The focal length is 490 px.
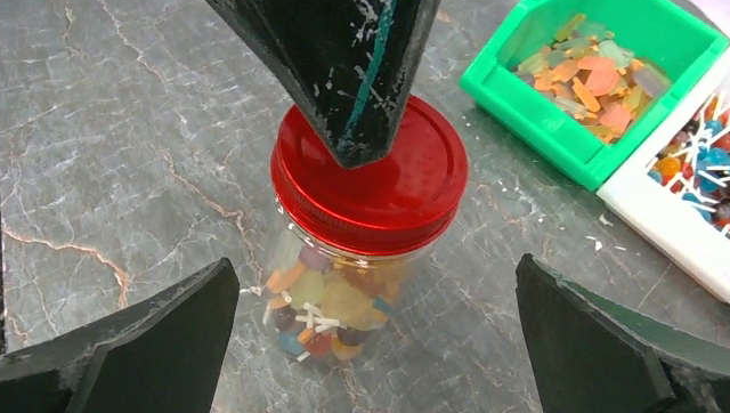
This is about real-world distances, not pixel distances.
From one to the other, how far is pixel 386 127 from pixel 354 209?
3.7 cm

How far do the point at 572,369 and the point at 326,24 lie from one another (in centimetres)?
8.8

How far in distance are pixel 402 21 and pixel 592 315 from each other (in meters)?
0.069

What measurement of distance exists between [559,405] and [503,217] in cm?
21.6

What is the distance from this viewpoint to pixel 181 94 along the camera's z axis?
0.321 metres

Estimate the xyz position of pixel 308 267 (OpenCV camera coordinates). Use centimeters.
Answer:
(-1.9, 2.1, 17.1)

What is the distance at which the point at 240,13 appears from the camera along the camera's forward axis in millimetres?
92

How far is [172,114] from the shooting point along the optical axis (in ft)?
1.018

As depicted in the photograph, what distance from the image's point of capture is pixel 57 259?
0.794 ft

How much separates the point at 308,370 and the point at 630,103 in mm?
318

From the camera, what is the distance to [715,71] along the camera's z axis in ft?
1.102

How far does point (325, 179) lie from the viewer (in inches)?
5.71

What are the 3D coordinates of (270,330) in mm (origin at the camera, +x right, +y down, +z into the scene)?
(-46, 61, 244)

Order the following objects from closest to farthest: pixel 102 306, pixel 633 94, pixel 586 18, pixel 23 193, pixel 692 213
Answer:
pixel 102 306 → pixel 23 193 → pixel 692 213 → pixel 633 94 → pixel 586 18

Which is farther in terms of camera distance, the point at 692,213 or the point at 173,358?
the point at 692,213

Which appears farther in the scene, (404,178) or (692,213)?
(692,213)

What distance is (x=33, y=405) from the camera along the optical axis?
0.064 meters

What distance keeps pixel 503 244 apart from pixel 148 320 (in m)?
0.246

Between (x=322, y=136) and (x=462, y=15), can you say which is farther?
(x=462, y=15)

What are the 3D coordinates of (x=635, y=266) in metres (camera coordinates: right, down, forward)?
(0.180, 0.040, 0.319)

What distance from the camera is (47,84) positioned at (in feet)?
0.992

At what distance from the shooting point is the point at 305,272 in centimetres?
17.4

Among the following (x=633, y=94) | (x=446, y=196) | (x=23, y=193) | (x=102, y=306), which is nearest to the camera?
(x=446, y=196)
